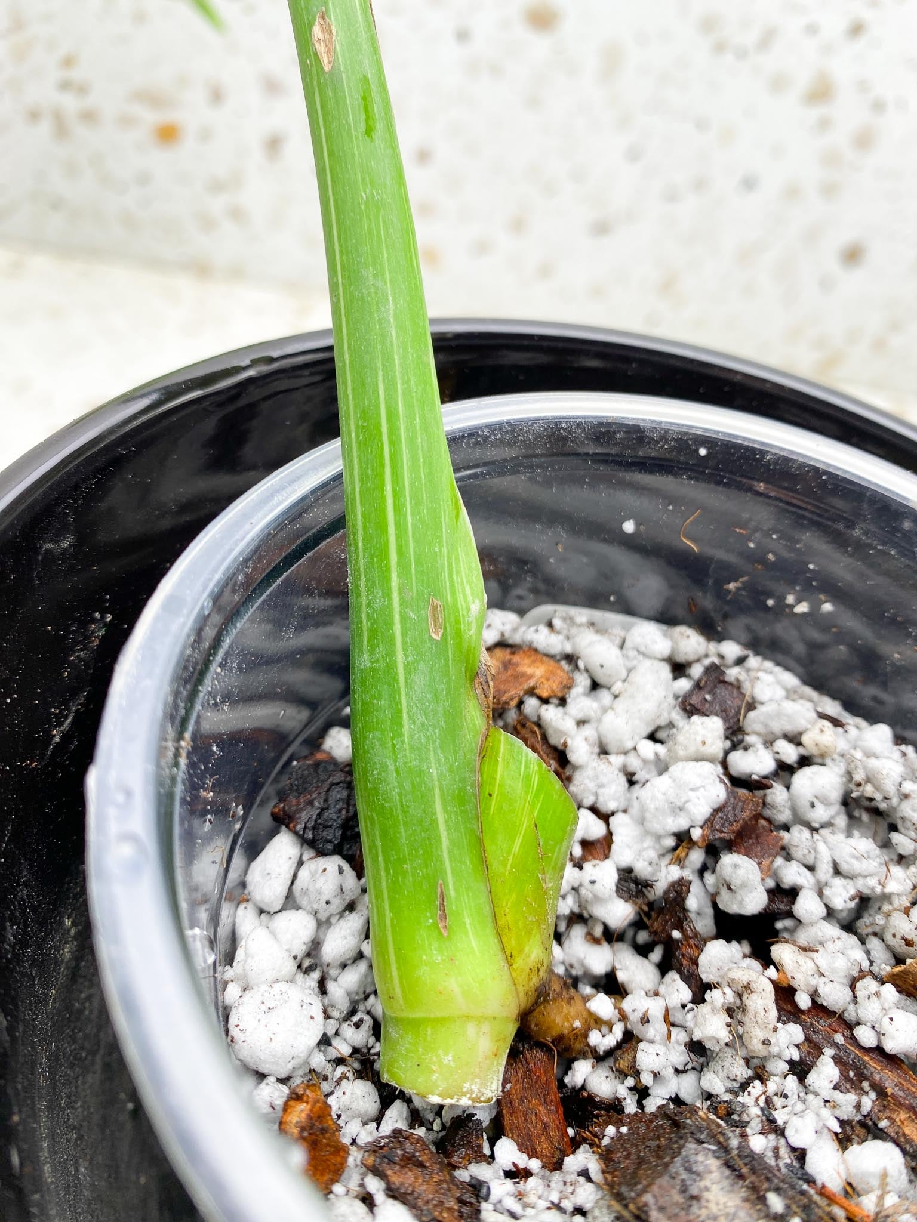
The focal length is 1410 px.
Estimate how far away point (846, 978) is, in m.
0.172
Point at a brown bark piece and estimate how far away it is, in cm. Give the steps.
Position in the image: (533, 1104)
Endpoints: (521, 1039), (548, 1169)
Size in the image = sqrt((548 - 521)^2 + (1169 - 1039)^2) = 133 px
Real size: about 1.5 cm
Distance = focal length * real size / size in the image = 1410 * 1.5 / 133 = 15.9 cm
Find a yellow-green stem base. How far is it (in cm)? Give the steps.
Position in the image: (446, 1056)
Endpoints: (382, 1054), (505, 1058)
Size in the image = sqrt((505 - 382)^2 + (1058 - 1054)^2) = 123 px
Real size: about 1.4 cm
Distance = focal length * real size / size in the image = 1410 * 1.4 / 123 = 16.0 cm
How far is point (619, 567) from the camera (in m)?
0.205
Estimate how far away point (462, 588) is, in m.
0.156
